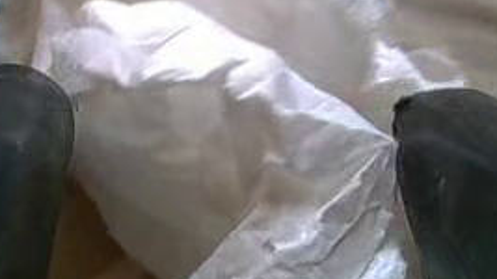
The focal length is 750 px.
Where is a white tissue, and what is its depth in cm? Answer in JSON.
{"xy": [235, 71], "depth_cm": 9.6}
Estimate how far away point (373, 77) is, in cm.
11.8
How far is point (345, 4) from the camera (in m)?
0.122
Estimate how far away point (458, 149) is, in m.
0.082
